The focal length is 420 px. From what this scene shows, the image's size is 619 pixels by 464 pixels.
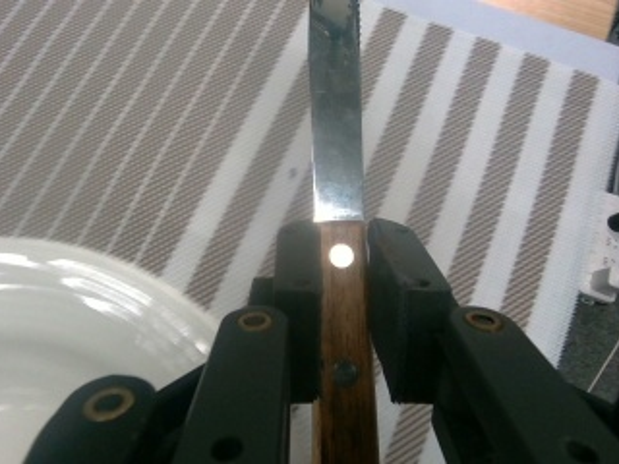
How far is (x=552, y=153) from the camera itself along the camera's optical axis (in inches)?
7.08

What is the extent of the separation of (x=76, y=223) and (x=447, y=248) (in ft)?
0.491

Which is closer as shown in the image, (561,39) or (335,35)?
(335,35)

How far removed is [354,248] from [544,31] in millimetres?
175

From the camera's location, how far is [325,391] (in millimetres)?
84

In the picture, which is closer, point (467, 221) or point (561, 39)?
point (467, 221)

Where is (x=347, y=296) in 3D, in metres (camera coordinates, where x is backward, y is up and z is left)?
(-0.089, -0.014, -0.008)

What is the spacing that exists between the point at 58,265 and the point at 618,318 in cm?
97.5

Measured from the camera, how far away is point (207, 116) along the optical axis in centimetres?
18.2

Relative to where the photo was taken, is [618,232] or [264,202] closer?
[264,202]

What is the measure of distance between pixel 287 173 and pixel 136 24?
0.105m

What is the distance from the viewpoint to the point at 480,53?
0.193 metres

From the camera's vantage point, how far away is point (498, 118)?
7.23 inches

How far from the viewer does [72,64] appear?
190 millimetres

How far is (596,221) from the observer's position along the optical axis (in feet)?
0.564

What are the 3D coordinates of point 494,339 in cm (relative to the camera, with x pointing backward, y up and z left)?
(-6.6, -1.7, -2.9)

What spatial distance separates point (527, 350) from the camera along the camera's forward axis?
0.063 metres
